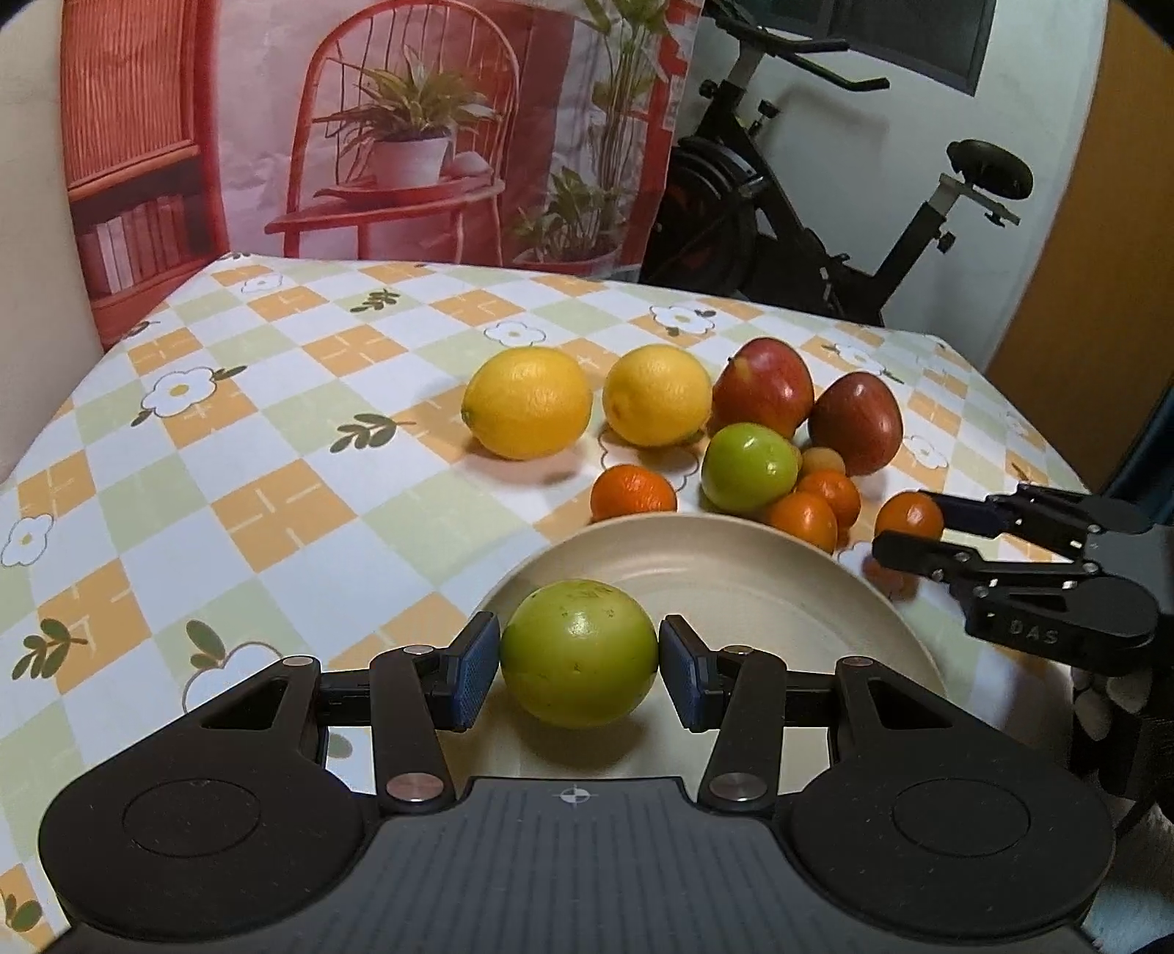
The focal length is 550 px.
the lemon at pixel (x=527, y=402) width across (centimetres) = 6.2
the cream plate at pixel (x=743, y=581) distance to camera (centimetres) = 23.1
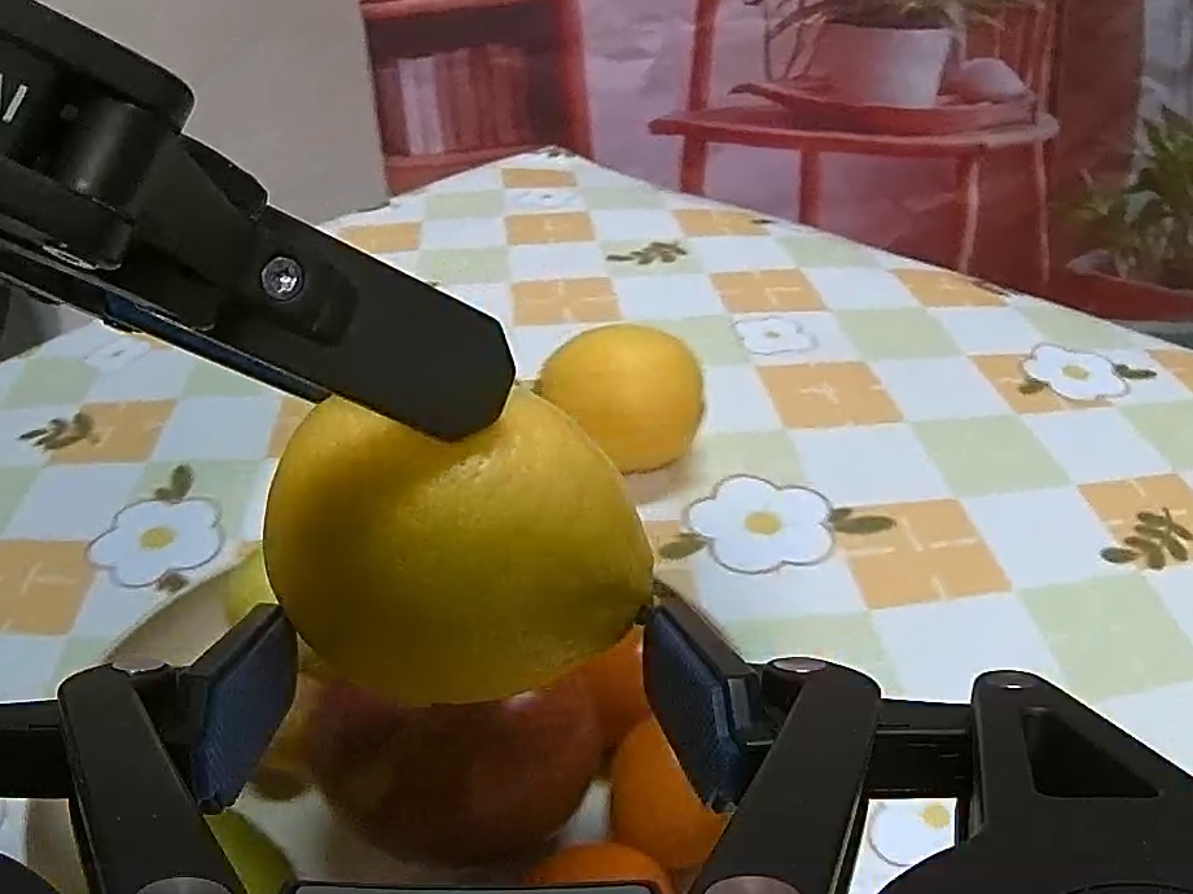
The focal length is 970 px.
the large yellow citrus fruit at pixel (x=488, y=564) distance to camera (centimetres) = 12.6
